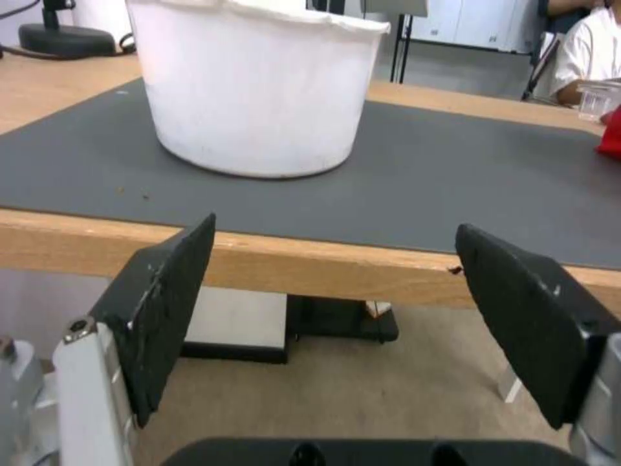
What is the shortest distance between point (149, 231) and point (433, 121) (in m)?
0.427

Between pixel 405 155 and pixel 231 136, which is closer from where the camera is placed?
pixel 231 136

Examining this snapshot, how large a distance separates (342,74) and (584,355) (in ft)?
0.667

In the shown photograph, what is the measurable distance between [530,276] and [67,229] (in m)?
0.227

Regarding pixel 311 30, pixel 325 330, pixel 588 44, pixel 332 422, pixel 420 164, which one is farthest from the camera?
pixel 588 44

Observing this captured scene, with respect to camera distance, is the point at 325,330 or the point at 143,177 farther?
the point at 325,330

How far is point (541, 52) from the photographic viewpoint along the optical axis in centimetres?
198.8

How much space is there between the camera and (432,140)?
395 mm

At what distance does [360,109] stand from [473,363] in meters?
1.205

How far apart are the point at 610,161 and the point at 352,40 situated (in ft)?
1.416

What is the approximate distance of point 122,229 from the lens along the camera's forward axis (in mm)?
186

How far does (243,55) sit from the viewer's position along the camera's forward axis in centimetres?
20.3

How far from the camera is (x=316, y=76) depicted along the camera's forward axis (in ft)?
0.737

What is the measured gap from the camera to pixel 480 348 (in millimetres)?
1292

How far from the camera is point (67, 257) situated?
0.189 meters

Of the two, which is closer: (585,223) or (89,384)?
(89,384)

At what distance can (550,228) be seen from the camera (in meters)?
0.245

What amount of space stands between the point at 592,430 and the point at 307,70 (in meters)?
0.201

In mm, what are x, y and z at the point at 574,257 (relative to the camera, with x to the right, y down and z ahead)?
(184, 12, 214)

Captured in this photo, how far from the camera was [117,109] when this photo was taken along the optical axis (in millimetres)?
344

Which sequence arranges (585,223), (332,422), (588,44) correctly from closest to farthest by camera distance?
(585,223) < (332,422) < (588,44)

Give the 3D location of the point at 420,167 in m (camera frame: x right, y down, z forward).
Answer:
(0.113, -0.050, 0.316)

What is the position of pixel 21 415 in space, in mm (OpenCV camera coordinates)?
(-65, 31, 71)
